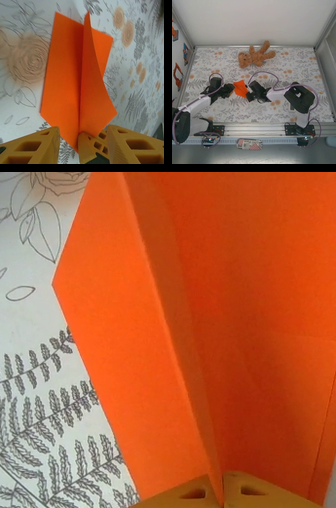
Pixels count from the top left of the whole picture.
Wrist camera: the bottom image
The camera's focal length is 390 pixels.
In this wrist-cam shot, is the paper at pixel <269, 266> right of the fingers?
yes
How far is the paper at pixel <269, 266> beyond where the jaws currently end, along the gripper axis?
The paper at pixel <269, 266> is 3.0 cm ahead.
